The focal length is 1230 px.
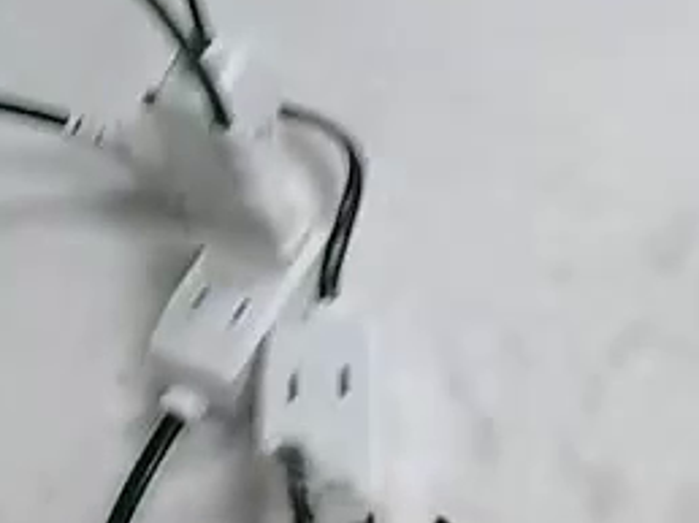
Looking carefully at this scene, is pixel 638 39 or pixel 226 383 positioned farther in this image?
pixel 638 39

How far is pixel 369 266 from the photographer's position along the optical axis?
0.298 meters

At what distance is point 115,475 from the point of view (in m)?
0.285

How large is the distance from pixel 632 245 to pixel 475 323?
4.2 centimetres

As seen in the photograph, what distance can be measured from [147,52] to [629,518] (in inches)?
7.36

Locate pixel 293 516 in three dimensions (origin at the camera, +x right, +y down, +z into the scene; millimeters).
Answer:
(-12, 55, 263)

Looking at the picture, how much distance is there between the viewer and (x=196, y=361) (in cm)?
27.8

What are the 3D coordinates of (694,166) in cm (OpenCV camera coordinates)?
(8.3, -2.3, 29.5)

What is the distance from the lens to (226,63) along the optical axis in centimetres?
27.9

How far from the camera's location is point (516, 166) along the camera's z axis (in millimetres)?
304

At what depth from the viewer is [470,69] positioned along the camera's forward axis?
0.321m

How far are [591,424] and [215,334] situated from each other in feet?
0.285

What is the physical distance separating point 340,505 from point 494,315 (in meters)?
0.059

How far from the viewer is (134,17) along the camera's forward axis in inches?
14.08

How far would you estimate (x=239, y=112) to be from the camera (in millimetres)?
278

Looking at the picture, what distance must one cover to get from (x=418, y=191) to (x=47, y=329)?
0.098 meters

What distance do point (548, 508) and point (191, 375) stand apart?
0.085 metres

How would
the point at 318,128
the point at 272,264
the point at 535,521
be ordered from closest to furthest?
1. the point at 535,521
2. the point at 272,264
3. the point at 318,128

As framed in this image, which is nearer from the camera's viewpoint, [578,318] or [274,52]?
[578,318]

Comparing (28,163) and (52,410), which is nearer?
(52,410)

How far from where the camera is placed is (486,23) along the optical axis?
0.328 m

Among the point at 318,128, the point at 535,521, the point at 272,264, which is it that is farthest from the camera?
the point at 318,128

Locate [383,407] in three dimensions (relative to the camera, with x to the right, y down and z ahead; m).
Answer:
(0.008, 0.033, 0.278)
